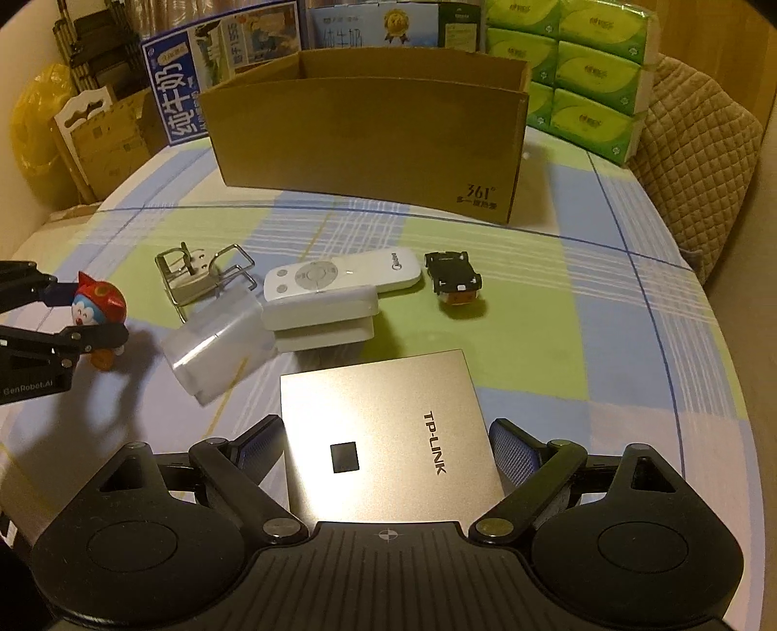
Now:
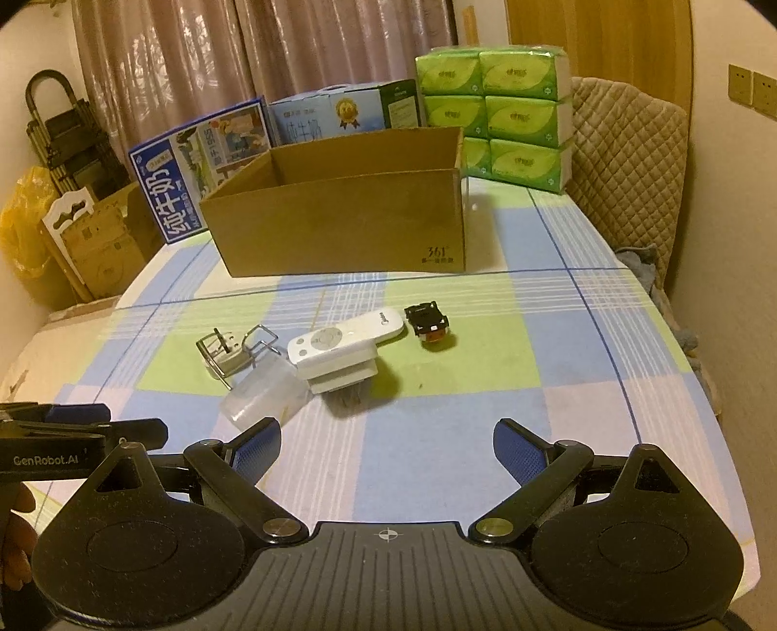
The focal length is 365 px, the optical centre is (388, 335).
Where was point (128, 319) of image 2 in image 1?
[106, 222]
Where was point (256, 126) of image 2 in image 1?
[287, 26]
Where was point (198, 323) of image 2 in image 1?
[175, 234]
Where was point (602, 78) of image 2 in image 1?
[686, 63]
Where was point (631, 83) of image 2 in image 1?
[714, 78]
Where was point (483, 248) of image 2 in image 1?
[534, 202]
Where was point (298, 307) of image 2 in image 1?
[292, 229]
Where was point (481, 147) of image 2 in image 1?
[544, 94]
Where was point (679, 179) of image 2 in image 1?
[740, 192]
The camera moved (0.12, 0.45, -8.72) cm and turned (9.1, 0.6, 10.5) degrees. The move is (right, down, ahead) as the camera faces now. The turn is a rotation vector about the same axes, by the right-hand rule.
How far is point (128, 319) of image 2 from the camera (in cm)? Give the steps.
Same point in image 1: (106, 222)
Lens distortion: too large to triangulate
Depth ~ 47.2 cm
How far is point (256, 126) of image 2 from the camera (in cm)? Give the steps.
Same point in image 1: (287, 26)
Lens distortion: too large to triangulate
Depth ~ 53.5 cm
